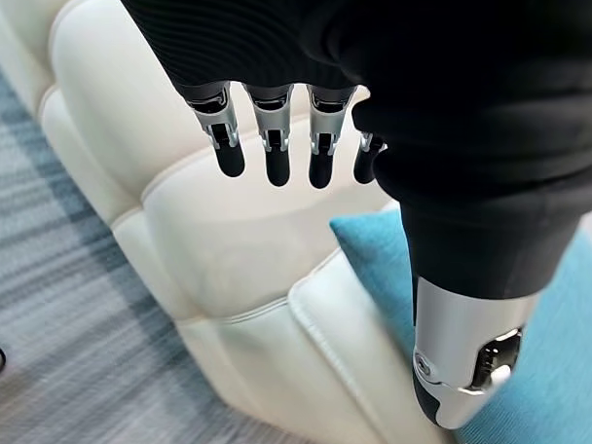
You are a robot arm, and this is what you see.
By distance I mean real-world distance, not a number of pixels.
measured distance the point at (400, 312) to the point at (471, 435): 11 centimeters
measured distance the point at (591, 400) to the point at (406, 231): 25 centimeters
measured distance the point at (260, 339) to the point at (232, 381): 17 centimeters
